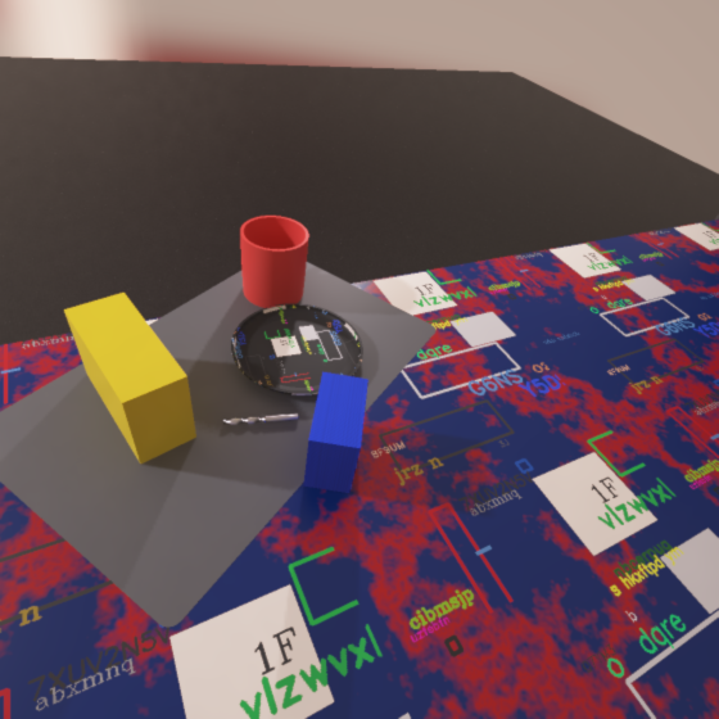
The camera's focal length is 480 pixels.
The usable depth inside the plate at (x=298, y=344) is 1.0 centimeters.
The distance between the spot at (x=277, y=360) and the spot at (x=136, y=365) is 17.5 centimeters.
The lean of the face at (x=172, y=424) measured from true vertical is 0°.
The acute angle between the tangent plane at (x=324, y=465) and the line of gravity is 0°.
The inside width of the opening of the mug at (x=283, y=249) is 7.6 centimeters.
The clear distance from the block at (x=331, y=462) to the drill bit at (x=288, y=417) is 1.9 centimeters.
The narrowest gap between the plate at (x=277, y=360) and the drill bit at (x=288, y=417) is 2.3 centimeters.
